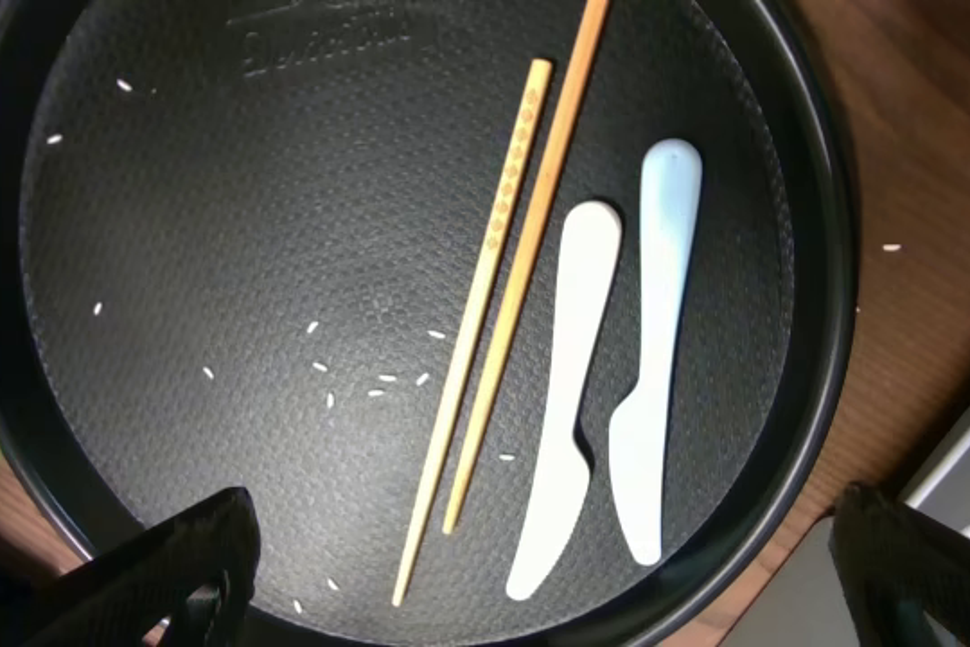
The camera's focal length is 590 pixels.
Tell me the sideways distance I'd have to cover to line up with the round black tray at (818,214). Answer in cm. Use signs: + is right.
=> +10.0
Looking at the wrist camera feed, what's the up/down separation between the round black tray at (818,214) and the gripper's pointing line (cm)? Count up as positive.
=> +1.8
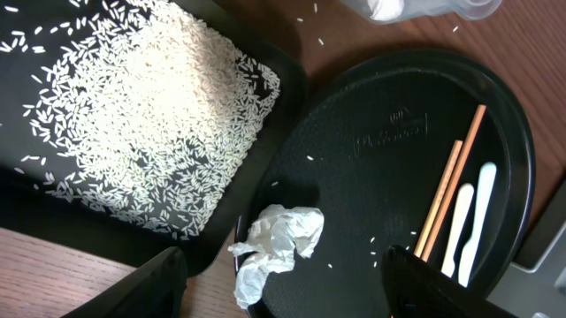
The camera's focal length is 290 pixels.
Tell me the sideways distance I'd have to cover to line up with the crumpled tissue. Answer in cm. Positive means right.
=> -0.4
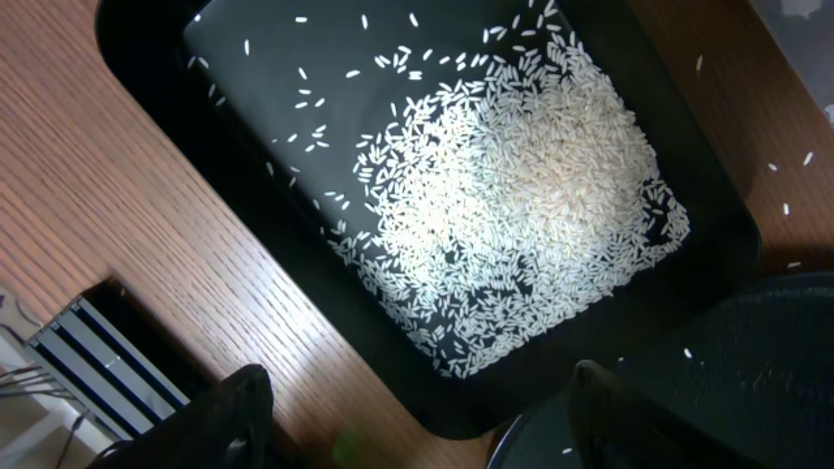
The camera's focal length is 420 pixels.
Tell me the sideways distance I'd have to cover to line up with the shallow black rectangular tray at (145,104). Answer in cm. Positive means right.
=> -12.2
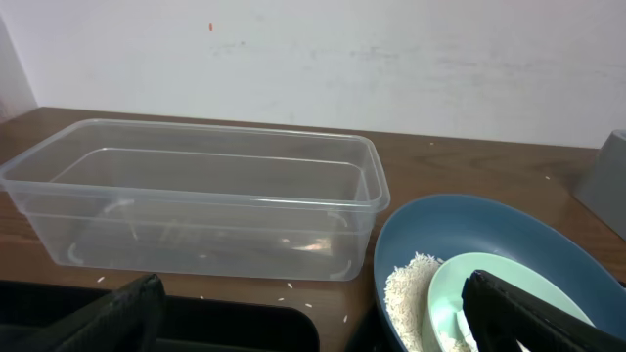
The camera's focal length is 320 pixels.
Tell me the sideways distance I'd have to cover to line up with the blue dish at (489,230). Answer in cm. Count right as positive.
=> +17.0
